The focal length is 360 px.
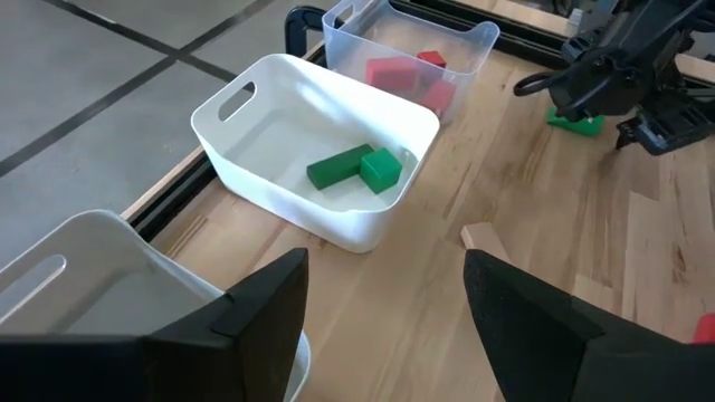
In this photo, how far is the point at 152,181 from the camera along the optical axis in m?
1.421

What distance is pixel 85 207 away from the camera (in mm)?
1331

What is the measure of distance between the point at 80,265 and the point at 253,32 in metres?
2.231

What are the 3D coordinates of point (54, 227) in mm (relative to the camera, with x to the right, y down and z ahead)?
(-1086, 80, 1271)

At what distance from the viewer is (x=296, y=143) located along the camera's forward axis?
40.7 cm

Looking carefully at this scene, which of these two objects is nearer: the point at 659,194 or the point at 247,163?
the point at 247,163

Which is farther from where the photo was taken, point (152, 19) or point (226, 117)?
point (152, 19)

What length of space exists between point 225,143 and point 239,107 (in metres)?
0.039

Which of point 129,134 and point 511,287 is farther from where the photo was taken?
point 129,134

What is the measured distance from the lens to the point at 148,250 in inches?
10.45

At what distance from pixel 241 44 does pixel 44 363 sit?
7.687 ft

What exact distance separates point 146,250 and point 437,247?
0.247m

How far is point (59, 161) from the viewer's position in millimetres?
1449

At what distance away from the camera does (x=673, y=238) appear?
14.86 inches

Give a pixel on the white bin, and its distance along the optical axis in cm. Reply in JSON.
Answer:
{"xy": [292, 146], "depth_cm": 40.3}

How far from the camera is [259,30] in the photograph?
85.81 inches

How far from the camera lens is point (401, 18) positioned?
1.798 feet

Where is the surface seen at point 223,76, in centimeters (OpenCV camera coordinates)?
(-70.8, -66.9, 187.8)
